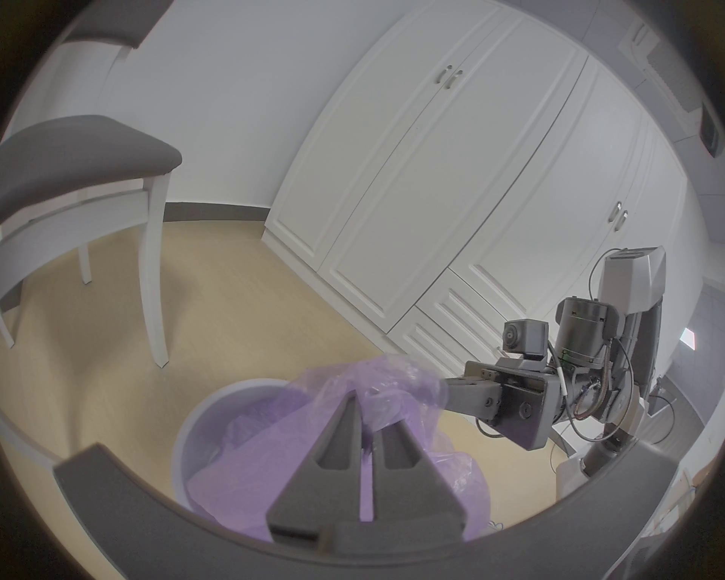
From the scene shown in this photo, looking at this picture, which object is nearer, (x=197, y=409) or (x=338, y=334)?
(x=197, y=409)

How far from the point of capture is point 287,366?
1.714 ft

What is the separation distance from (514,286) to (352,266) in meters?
0.603

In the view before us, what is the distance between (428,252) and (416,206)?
6.38 inches

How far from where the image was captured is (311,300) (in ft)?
2.724

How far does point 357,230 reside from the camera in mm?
733

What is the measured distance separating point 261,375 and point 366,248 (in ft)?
1.814

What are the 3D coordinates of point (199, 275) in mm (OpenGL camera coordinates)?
(-555, 55, -551)

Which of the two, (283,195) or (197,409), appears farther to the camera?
(283,195)

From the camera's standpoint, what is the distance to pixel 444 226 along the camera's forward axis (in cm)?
61.2

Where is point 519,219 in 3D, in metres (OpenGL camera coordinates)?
(0.513, 0.236, -0.511)

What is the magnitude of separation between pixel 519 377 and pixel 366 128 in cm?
85.6

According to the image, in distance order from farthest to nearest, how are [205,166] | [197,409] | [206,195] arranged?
[206,195] → [205,166] → [197,409]

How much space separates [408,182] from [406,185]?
0.47 inches

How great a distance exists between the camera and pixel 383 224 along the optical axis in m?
0.690

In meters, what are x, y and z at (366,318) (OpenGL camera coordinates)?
(0.018, -0.112, -0.818)

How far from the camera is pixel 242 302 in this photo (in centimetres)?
59.4

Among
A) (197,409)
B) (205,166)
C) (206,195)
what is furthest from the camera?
(206,195)

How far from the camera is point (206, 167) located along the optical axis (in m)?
0.598

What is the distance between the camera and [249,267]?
29.26 inches

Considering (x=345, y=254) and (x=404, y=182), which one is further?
(x=345, y=254)

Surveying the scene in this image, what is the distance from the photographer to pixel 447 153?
54.3 cm

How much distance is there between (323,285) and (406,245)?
0.404m
